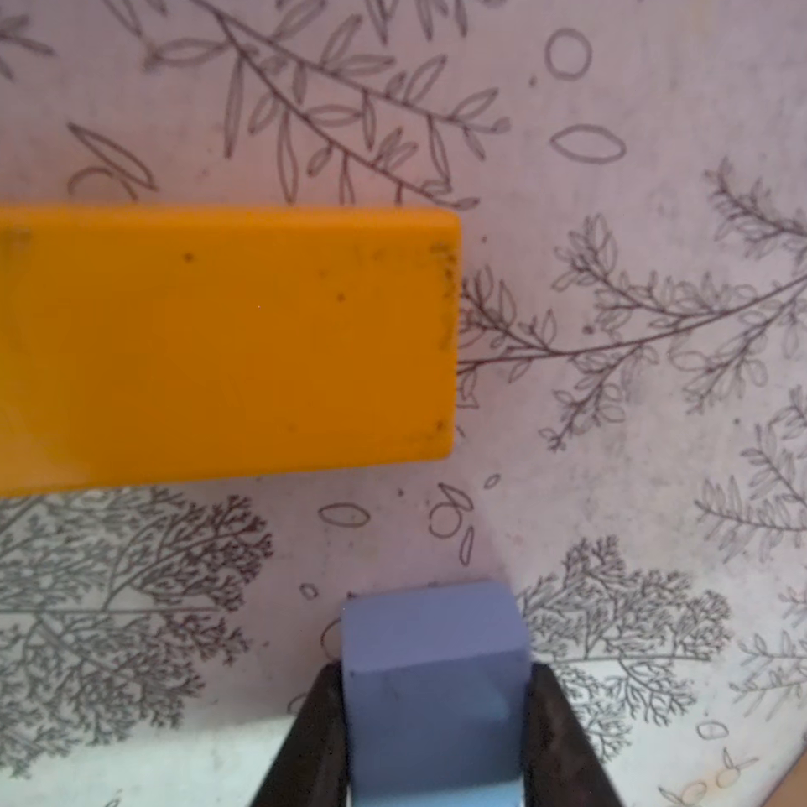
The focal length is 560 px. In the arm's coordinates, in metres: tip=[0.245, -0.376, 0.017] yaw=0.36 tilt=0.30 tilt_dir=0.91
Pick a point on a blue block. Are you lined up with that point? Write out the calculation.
Blue block: at (433, 655)
Going straight down, the gripper lands at: (439, 684)
Gap right in the image ≈ -0.004 m
Gap up in the image ≈ 0.015 m
Image right, in the arm's axes = (cos(yaw), sin(yaw)) = (cos(0.36), sin(0.36)) = (0.936, 0.352)
Image up, in the arm's axes = (-sin(yaw), cos(yaw)) = (-0.352, 0.936)
Move = gap right * image right + gap up * image up = -0.004 * (0.936, 0.352) + 0.015 * (-0.352, 0.936) = (-0.009, 0.013) m
Goal = tip + move = (0.245, -0.376) + (-0.009, 0.013) = (0.236, -0.363) m
Length of the move = sqrt((-0.009)^2 + 0.013^2) = 0.016 m
Lined up (within 0.02 m)? 0.016 < 0.02, so yes
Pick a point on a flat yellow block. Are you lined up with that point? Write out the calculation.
Flat yellow block: at (49, 350)
Going straight down, the gripper lands at: (439, 684)
Gap right in the image ≈ -0.044 m
Gap up in the image ≈ 0.060 m
Image right, in the arm's axes = (cos(yaw), sin(yaw)) = (cos(0.36), sin(0.36)) = (0.936, 0.352)
Image up, in the arm's axes = (-sin(yaw), cos(yaw)) = (-0.352, 0.936)
Move = gap right * image right + gap up * image up = -0.044 * (0.936, 0.352) + 0.060 * (-0.352, 0.936) = (-0.062, 0.041) m
Goal = tip + move = (0.245, -0.376) + (-0.062, 0.041) = (0.183, -0.335) m
Length of the move = sqrt((-0.062)^2 + 0.041^2) = 0.074 m
Lined up (within 0.02 m)? 0.074 >= 0.02, so no
